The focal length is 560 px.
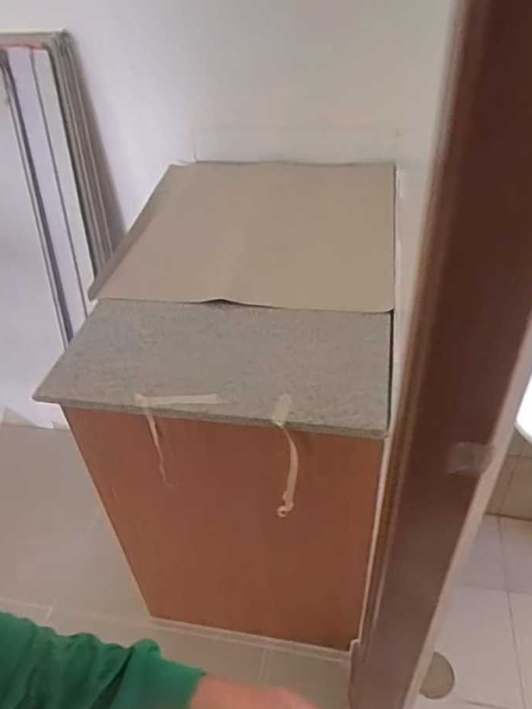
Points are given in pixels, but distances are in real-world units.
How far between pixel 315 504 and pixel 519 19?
84.5 cm

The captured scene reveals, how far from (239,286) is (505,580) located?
3.519ft

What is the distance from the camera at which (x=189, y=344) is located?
101.6 centimetres

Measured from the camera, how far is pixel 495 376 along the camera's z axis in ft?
1.864

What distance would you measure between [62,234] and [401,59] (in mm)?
1058

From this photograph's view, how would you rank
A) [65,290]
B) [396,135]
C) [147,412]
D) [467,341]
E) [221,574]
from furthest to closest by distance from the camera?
[65,290] → [396,135] → [221,574] → [147,412] → [467,341]

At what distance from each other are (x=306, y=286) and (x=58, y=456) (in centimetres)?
111.5

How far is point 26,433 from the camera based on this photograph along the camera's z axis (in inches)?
78.10

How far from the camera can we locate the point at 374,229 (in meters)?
1.409

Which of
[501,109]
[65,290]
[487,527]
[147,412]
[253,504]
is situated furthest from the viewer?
[65,290]

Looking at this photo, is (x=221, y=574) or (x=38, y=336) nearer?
(x=221, y=574)

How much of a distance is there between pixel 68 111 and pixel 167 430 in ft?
3.748

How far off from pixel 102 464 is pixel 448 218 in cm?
76.7

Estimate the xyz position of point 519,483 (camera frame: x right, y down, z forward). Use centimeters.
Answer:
(72.0, 36.8, 158.1)

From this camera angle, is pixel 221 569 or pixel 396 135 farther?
pixel 396 135

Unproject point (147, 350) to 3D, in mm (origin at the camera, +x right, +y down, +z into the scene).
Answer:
(-216, -7, 1008)

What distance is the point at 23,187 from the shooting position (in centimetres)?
158.9

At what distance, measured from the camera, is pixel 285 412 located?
869 millimetres

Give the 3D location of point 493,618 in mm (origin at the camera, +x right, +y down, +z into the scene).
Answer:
(592, 688, 1448)

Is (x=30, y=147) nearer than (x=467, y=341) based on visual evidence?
No

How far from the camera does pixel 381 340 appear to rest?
0.981 meters

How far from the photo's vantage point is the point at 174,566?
1141 millimetres

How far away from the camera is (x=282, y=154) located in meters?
1.555
